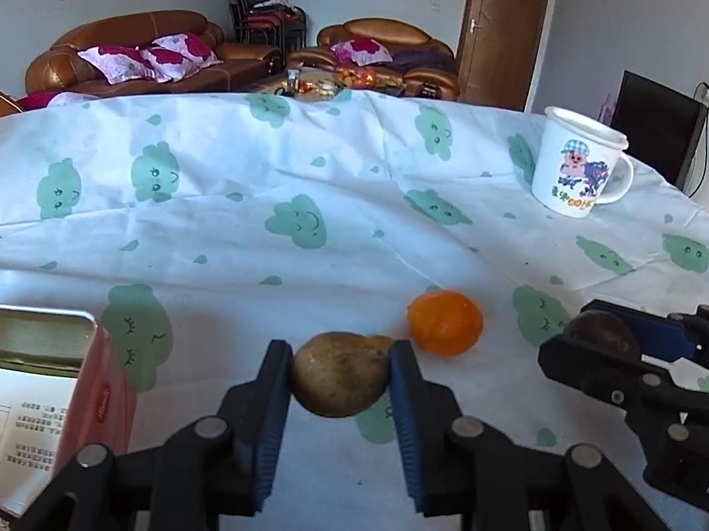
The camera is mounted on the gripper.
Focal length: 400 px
Suppose the image were accidentally flipped horizontally. Would the round brown-green fruit at [342, 372] then show up to the right or left of the dark fruit at [599, 328]? Answer in JSON.
Answer: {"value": "right"}
After spinning the image a half circle, would the dark fruit at [599, 328] lie left or right of centre? Answer in JSON.
Answer: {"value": "left"}
